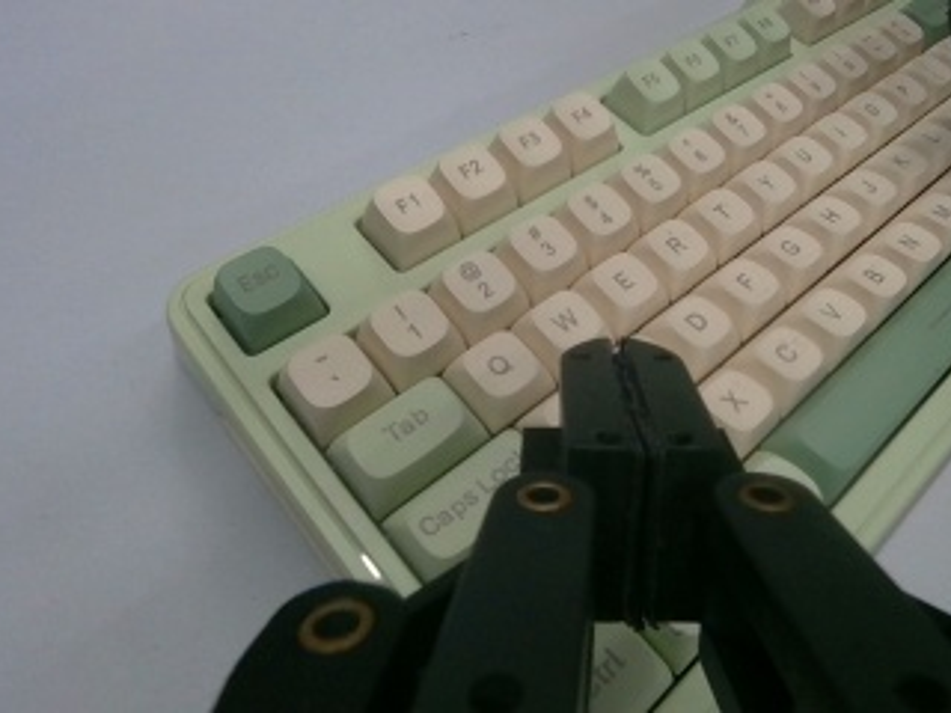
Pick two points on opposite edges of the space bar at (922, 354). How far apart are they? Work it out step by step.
True size ≈ 1.7 cm
Endpoints: (887, 323), (945, 374)
Apparent size = √((945 − 887)² + (374 − 323)²) = 77 px
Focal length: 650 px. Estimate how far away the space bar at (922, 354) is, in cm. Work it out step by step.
Depth = focal length × true size ÷ apparent size = 650 × 1.7 ÷ 77 = 14.4 cm
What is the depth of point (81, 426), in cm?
15.5
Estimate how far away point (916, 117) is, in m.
0.21
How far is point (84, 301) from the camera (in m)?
0.18
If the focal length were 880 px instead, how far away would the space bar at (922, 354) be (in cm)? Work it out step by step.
Depth = focal length × true size ÷ apparent size = 880 × 1.7 ÷ 77 = 19.4 cm
